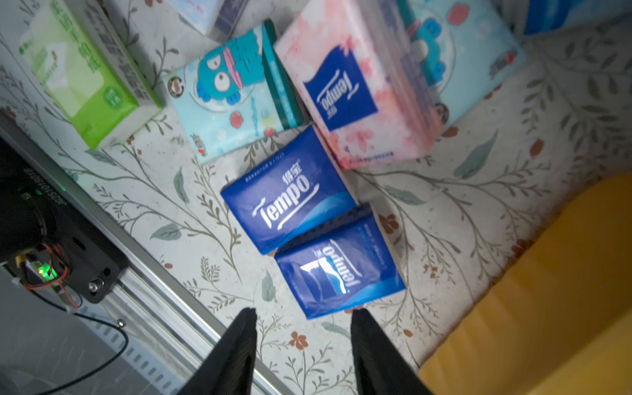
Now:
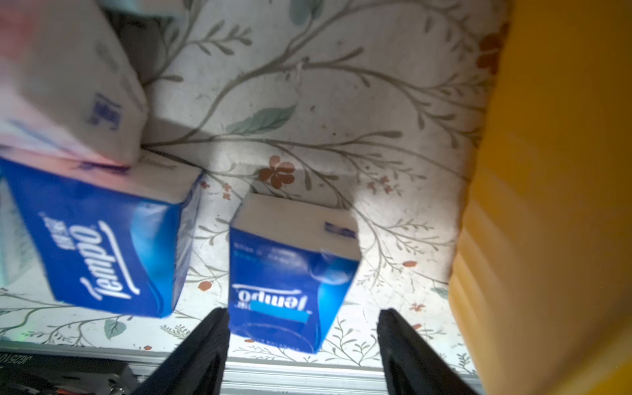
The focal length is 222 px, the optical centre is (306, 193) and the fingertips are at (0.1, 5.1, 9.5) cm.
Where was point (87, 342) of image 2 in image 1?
[130, 227]
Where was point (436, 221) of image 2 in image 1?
[442, 314]
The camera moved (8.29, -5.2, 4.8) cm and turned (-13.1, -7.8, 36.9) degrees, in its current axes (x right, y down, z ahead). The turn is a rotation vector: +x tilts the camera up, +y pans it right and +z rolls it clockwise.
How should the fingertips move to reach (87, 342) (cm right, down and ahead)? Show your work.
Same point in image 1: (130, 227)
Lens distortion: small
Without the rotation = (130, 227) rotated by (13.1, 7.8, -36.9) degrees = (213, 256)
Disparity in x = 213 - 87 = 126 px
Pixels from centre = 213 - 306 = -93 px
Depth = (focal length * move right - pixels from centre * move ahead) / disparity = (222 * 8.29 - (-93) * 4.8) / 126 = (1840.38 - (-446.4)) / 126 = 2286.78 / 126 = 18.1 cm
Right of the camera ~ -17.9 cm
Down from the camera ~ 11.4 cm
Offset = (right, down, depth) - fingertips = (-17.9, 11.4, 18.1) - (0.1, 5.1, 9.5) = (-18.0, 6.3, 8.6) cm
Would closing now pinch that exact spot? no
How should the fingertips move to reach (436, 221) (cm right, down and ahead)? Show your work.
Same point in image 1: (442, 314)
Lens distortion: small
Without the rotation = (442, 314) rotated by (13.1, 7.8, -36.9) degrees = (512, 149)
Disparity in x = 512 - 436 = 76 px
Pixels from centre = 512 - 306 = 206 px
Depth = (focal length * move right - pixels from centre * move ahead) / disparity = (222 * 8.29 - 206 * 4.8) / 76 = (1840.38 - 988.8) / 76 = 851.58 / 76 = 11.2 cm
Right of the camera = (x - centre x) * depth / focal length = (436 - 306) * 11.2 / 222 = 6.6 cm
Down from the camera = (y - centre y) * depth / focal length = (221 - 193) * 11.2 / 222 = 1.4 cm
Offset = (right, down, depth) - fingertips = (6.6, 1.4, 11.2) - (0.1, 5.1, 9.5) = (6.5, -3.7, 1.7) cm
Would closing now pinch that exact spot? no
